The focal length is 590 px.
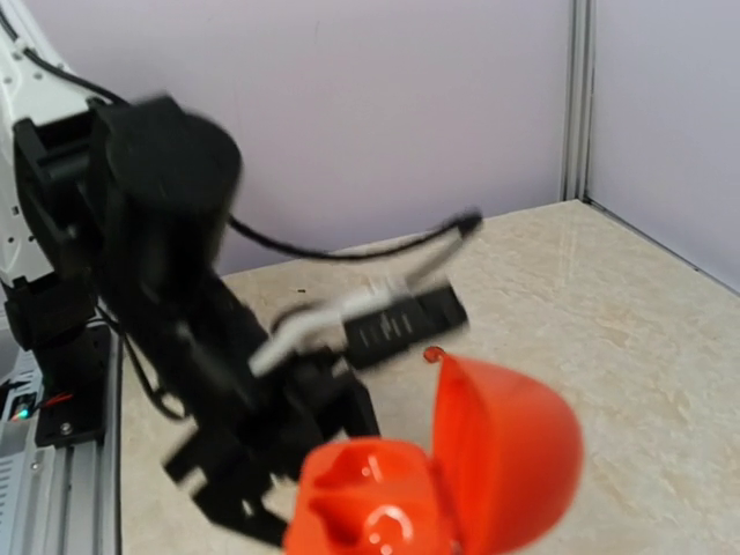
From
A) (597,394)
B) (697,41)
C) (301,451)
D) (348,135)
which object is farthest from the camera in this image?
(348,135)

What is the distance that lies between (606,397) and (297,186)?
500 mm

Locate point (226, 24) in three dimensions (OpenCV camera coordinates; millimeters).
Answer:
(-173, -316, 693)

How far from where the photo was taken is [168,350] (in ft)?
0.89

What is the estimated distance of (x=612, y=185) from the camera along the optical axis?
896mm

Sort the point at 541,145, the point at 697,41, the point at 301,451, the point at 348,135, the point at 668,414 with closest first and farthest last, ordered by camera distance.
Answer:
the point at 301,451 → the point at 668,414 → the point at 697,41 → the point at 348,135 → the point at 541,145

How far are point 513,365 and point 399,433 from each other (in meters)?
0.14

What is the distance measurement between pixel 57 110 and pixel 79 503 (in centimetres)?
33.1

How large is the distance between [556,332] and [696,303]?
0.613ft

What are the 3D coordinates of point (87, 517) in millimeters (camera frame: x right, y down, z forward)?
(-229, 198, 442)

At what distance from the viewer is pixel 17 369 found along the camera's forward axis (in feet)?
2.07

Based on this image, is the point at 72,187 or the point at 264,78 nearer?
the point at 72,187

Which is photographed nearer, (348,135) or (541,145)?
(348,135)

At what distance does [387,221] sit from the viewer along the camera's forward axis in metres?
0.89

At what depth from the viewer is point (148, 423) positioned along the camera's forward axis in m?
0.54

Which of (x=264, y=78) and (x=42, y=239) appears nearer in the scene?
(x=42, y=239)

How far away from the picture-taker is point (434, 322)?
24.2 cm

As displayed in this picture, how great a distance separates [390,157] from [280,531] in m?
0.67

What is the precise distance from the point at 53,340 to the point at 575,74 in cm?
81.2

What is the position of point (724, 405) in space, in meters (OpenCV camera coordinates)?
(0.335, 0.118, 0.492)

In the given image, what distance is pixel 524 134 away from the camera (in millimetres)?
906

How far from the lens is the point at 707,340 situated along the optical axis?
1.897 feet

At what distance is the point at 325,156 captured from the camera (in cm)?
81.6
